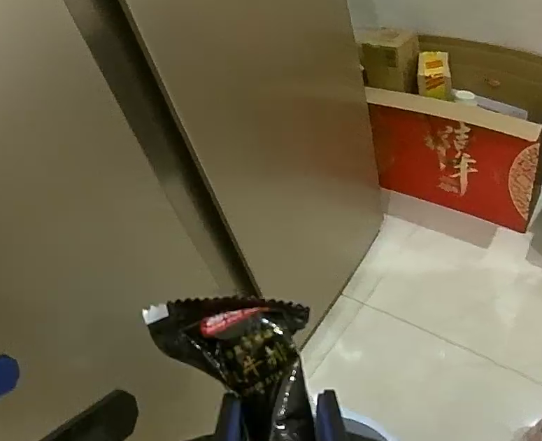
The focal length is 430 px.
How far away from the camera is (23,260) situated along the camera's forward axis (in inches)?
15.53

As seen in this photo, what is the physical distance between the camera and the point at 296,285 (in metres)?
0.819

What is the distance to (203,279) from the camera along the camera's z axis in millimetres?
620

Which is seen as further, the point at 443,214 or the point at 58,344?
the point at 443,214

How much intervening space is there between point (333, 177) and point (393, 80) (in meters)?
0.342

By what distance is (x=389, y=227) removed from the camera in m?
1.110

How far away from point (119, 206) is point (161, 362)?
9.90 inches

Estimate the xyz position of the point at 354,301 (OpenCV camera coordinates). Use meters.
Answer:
(0.194, 0.185, 0.974)

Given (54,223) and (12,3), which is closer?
(12,3)

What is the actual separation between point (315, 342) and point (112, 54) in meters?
0.719

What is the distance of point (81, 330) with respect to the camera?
18.57 inches

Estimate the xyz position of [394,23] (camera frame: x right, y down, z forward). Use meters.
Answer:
(0.335, -0.561, 1.080)

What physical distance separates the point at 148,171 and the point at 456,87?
2.968 feet

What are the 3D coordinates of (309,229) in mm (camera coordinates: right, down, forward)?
(72, 17, 809)

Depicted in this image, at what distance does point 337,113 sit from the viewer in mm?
793

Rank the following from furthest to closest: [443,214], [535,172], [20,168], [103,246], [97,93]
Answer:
[443,214] → [535,172] → [103,246] → [97,93] → [20,168]

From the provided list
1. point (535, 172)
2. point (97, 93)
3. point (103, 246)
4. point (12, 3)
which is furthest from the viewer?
point (535, 172)

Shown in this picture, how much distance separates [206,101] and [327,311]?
596 millimetres

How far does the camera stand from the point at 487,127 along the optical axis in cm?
83.4

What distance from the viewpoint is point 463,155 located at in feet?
3.137

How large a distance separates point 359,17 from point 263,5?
0.669 m

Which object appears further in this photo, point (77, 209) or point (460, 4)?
point (460, 4)

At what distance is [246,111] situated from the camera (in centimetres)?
60.0
